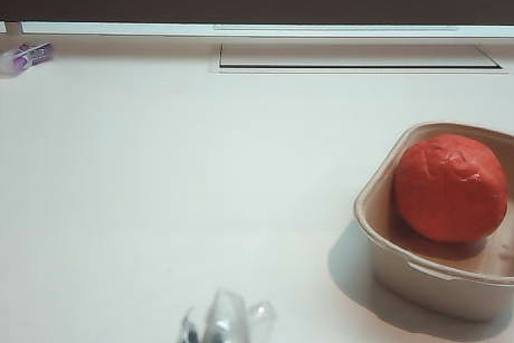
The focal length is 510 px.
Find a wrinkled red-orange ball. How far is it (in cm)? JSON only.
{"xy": [450, 188], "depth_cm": 32.4}
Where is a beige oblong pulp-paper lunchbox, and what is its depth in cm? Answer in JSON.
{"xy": [465, 282], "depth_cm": 26.8}
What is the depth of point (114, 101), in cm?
57.8
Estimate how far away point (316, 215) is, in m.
0.395
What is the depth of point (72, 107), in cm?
56.1
